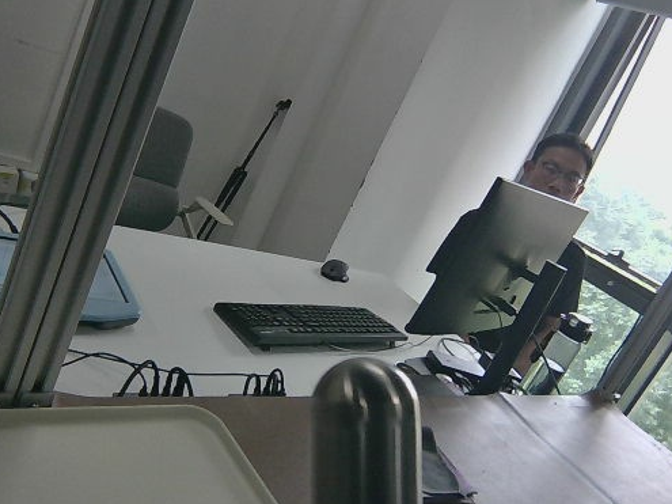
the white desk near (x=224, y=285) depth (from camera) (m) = 1.30
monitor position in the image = (x=507, y=243)
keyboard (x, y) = (x=303, y=322)
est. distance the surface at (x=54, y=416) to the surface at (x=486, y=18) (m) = 2.30
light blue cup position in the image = light blue cup not visible
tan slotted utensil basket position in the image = no tan slotted utensil basket visible
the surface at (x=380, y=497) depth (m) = 0.12
